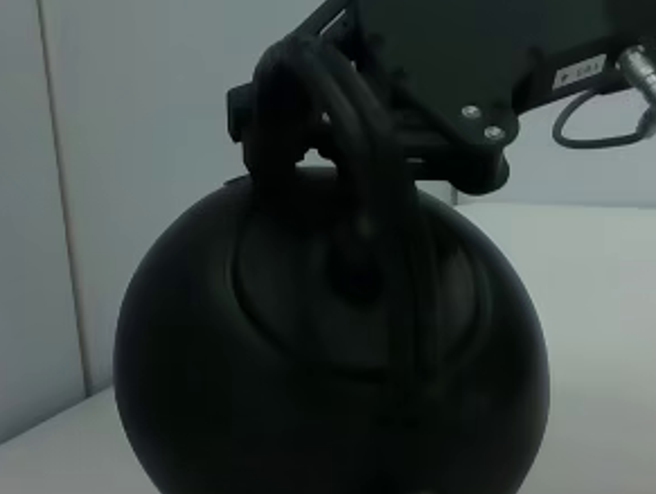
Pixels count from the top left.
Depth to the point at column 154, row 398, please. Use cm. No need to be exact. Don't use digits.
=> thirty-seven centimetres
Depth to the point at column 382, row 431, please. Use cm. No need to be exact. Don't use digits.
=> thirty-five centimetres
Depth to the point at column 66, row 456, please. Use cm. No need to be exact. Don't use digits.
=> sixty-one centimetres
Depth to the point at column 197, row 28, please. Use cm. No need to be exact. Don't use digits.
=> seventy-three centimetres
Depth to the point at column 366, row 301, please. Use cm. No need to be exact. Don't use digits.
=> thirty-six centimetres
